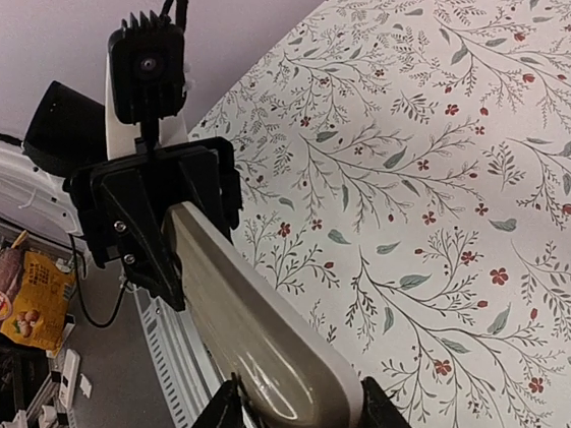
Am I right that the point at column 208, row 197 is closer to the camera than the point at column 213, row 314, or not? nope
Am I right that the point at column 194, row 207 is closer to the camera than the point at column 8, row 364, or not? yep
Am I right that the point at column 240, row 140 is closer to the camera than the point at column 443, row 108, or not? nope
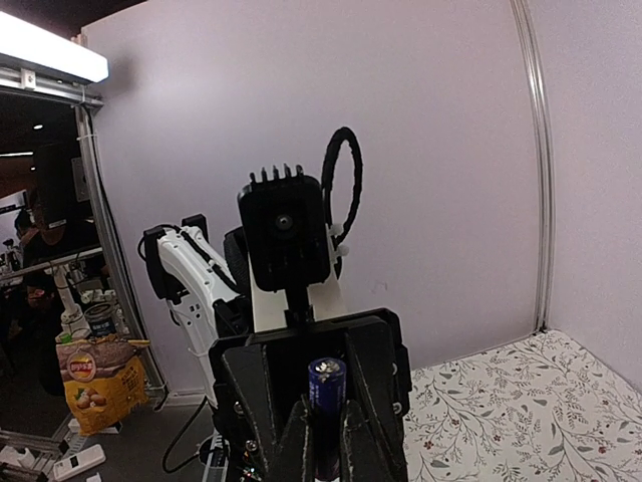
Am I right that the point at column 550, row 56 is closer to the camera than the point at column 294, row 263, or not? nope
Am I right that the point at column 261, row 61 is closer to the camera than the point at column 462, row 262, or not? yep
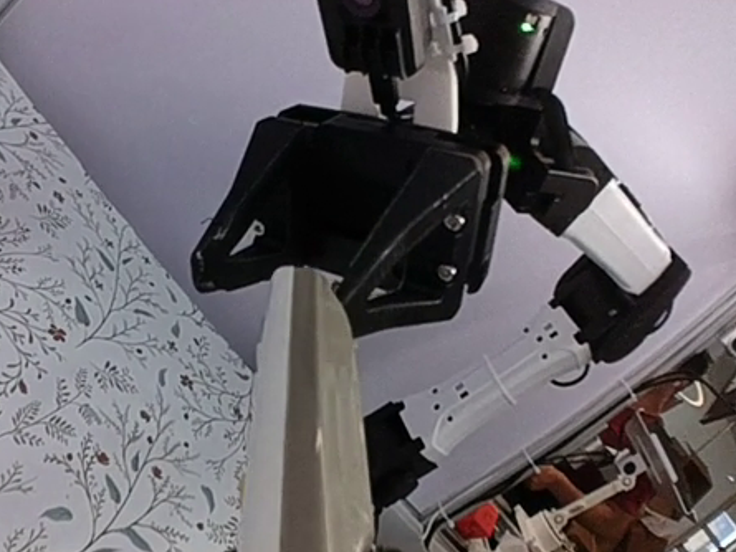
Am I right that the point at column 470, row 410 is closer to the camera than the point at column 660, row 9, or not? yep
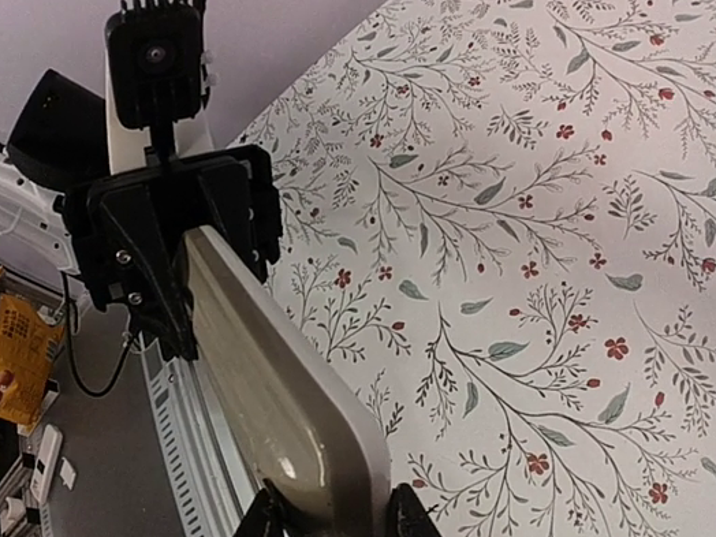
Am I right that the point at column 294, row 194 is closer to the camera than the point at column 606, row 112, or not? nope
